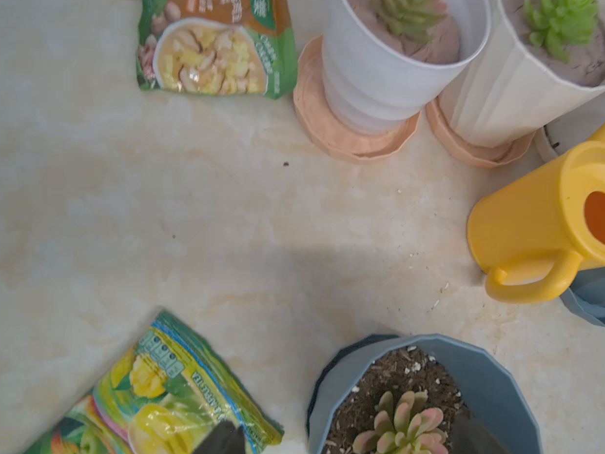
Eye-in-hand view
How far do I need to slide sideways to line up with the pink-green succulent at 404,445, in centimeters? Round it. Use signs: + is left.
-4
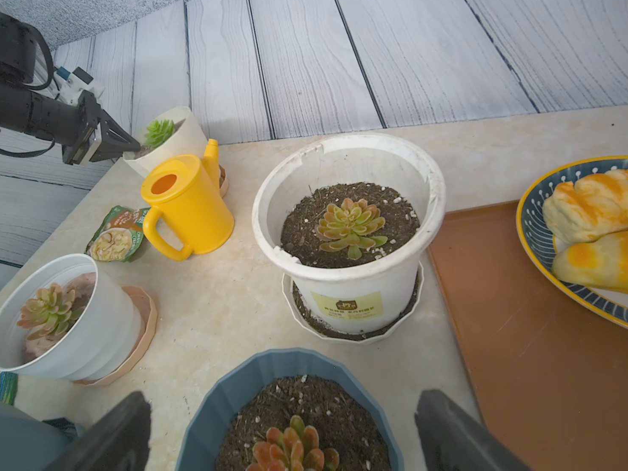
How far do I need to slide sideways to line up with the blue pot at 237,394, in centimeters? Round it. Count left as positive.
4
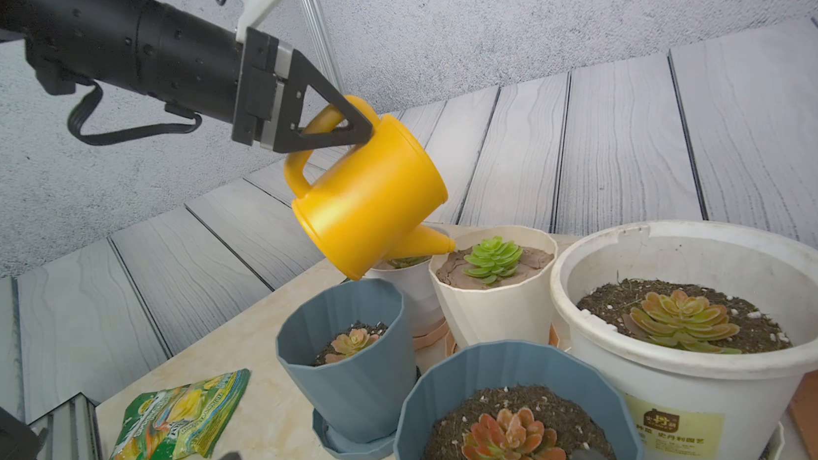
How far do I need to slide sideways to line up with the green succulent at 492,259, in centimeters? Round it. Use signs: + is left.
-8
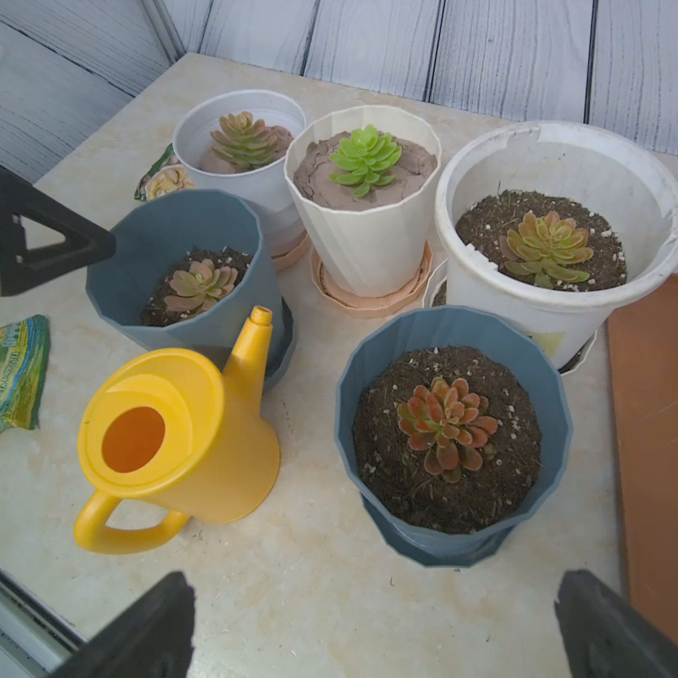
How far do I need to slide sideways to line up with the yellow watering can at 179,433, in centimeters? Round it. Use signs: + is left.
12
